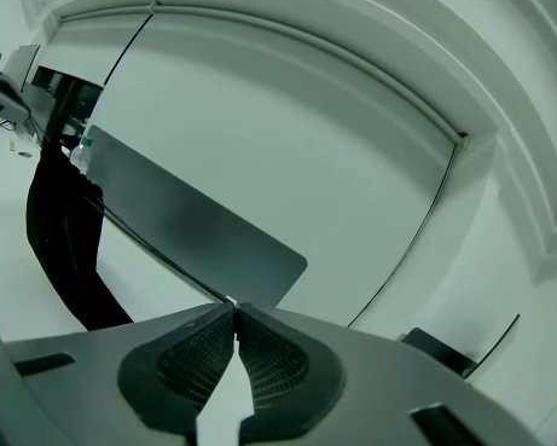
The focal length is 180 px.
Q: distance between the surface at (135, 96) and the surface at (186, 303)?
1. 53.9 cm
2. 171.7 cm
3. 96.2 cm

3. 96.2 cm

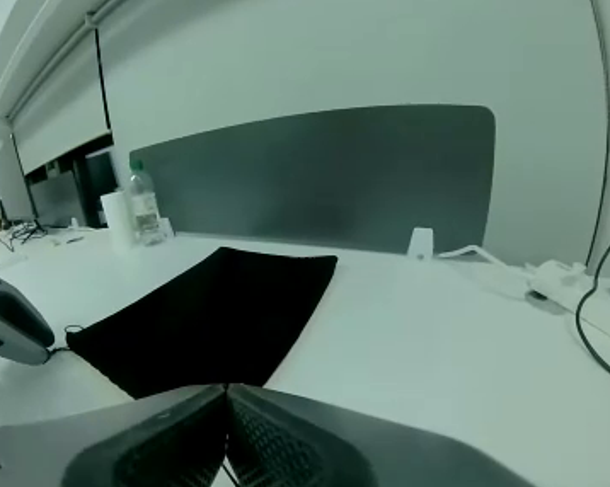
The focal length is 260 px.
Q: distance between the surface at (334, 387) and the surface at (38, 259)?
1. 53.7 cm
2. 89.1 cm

2. 89.1 cm

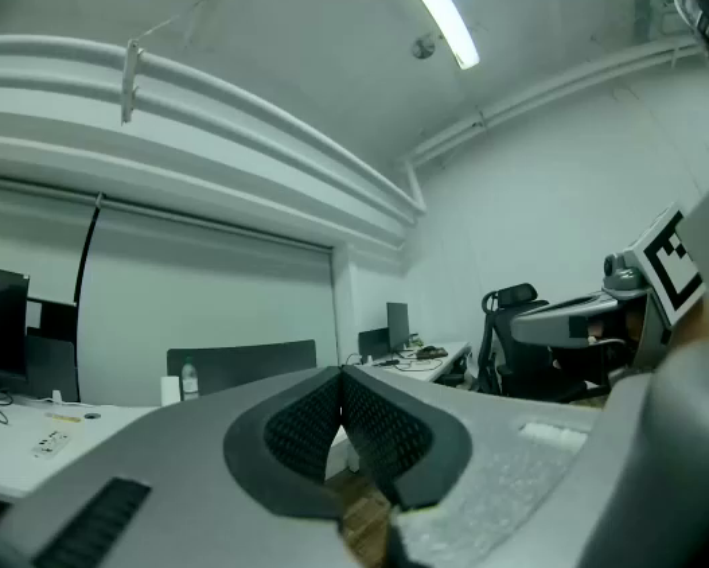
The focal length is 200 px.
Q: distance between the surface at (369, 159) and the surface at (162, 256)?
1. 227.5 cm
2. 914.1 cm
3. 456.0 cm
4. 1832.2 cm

1. 227.5 cm

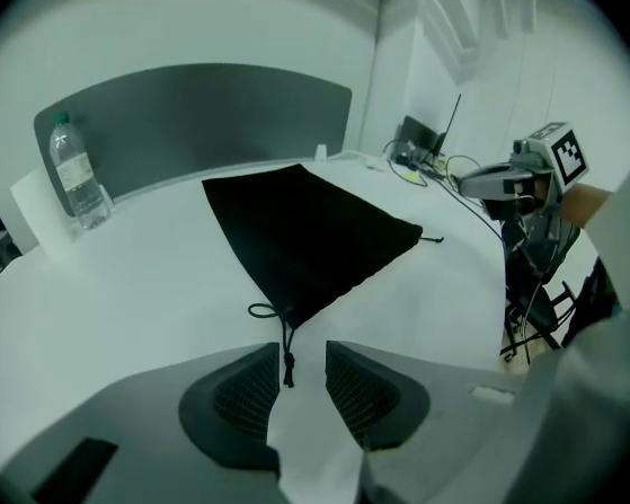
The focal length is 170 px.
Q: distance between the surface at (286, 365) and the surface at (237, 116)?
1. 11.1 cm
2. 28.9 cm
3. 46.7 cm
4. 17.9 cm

3. 46.7 cm

